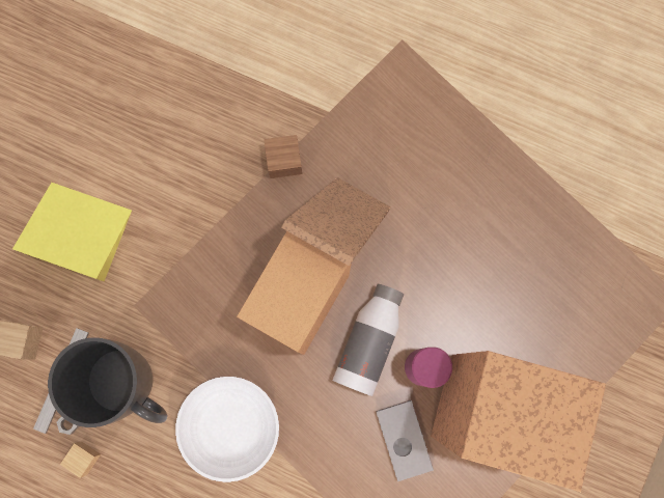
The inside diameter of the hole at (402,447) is 2 centimetres.
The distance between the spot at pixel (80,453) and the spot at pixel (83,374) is 8 centimetres.
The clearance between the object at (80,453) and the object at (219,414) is 8 centimetres.
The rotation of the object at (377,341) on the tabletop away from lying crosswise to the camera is 68 degrees.
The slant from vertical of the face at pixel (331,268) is 90 degrees.
